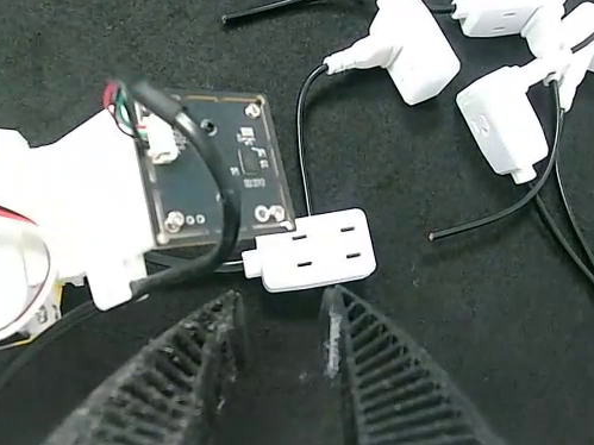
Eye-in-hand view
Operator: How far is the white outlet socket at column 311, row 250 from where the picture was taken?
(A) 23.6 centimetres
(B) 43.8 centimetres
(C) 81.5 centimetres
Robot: (A) 23.6 centimetres
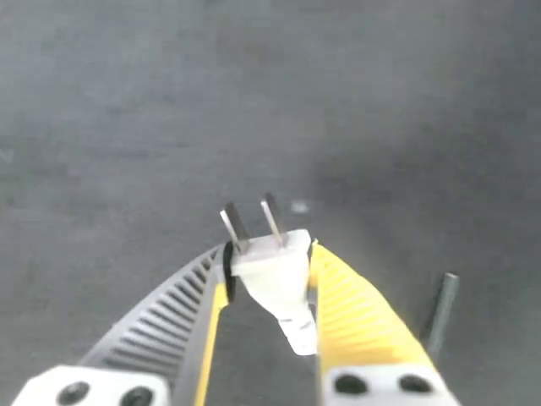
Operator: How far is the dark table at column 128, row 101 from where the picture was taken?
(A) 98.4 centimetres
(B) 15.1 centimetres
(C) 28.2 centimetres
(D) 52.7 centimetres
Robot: (B) 15.1 centimetres
